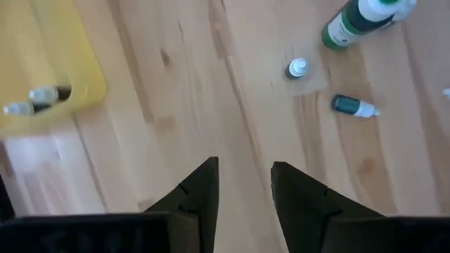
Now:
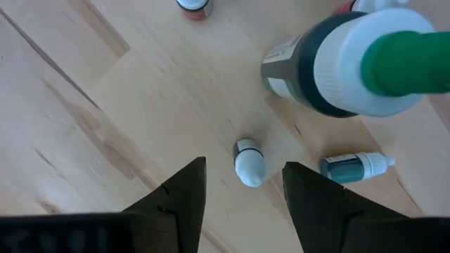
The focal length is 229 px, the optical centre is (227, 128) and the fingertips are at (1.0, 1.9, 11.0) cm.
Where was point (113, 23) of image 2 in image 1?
out of view
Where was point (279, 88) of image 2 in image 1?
[333, 30]
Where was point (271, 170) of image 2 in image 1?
[302, 91]
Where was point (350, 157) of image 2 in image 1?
[354, 97]
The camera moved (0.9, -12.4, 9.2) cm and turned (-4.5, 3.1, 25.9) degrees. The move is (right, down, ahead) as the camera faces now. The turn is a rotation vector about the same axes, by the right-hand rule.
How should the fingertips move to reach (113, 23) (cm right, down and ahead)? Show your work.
Match in image 1: out of view, so can't triangulate
Estimated depth ≈ 14.0 cm
Right of the camera = (x − centre x) × depth ÷ focal length = (113 − 227) × 14.0 ÷ 229 = -7.0 cm
Down from the camera = (y − centre y) × depth ÷ focal length = (23 − 128) × 14.0 ÷ 229 = -6.4 cm
From the fingertips = (right, down, depth) − fingertips = (-7.0, -6.4, 14.0) − (1.0, 1.9, 11.0) = (-8.0, -8.3, 3.0) cm
Would the fingertips close on that exact spot? no
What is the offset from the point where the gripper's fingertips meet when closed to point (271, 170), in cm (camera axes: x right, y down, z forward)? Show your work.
Match in image 1: (302, 91)
Lens distortion: small
With the camera's turn undone = (302, 91) rotated by (4.5, -3.1, -25.9) degrees = (263, 47)
Parallax in y = 47 − 170 = -123 px
Pixels from centre = 47 − 128 = -81 px
Depth = (focal length × move down − pixels from centre × move ahead) ÷ parallax = (229 × (-12.4) − (-81) × 9.2) ÷ (-123) = (-2839.6 − (-745.2)) ÷ (-123) = -2094.4 ÷ (-123) = 17.0 cm
Right of the camera = (x − centre x) × depth ÷ focal length = (271 − 227) × 17.0 ÷ 229 = 3.3 cm
Down from the camera = (y − centre y) × depth ÷ focal length = (170 − 128) × 17.0 ÷ 229 = 3.1 cm
From the fingertips = (right, down, depth) − fingertips = (3.3, 3.1, 17.0) − (1.0, 1.9, 11.0) = (2.3, 1.2, 6.0) cm
Would the fingertips close on that exact spot? no
